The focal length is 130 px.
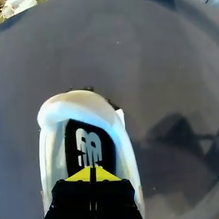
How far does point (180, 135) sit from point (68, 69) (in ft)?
0.691

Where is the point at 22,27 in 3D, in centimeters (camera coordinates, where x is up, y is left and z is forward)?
(21.5, 21.2, 23.6)

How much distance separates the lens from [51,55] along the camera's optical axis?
21.5 centimetres

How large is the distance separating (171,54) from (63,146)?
23.1 cm

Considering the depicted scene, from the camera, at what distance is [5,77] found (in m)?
0.211

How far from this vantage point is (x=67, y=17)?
0.764ft

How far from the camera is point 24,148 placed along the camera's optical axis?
18.5cm

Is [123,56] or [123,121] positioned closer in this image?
[123,121]

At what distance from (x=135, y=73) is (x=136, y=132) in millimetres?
91

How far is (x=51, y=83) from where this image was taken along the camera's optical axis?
0.671ft

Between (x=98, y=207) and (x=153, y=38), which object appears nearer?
(x=98, y=207)

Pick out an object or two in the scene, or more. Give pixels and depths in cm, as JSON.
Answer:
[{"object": "black insole", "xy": [89, 144], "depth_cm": 13.5}]

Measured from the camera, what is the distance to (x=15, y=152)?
18.4 centimetres

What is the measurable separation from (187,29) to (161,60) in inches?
5.41

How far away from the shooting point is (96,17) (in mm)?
230

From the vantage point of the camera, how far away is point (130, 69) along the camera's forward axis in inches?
8.11

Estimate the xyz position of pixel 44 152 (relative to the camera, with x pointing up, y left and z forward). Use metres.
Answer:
(-0.038, 0.057, 0.103)

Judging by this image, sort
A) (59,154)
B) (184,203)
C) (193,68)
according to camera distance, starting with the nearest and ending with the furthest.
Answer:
(59,154) < (184,203) < (193,68)
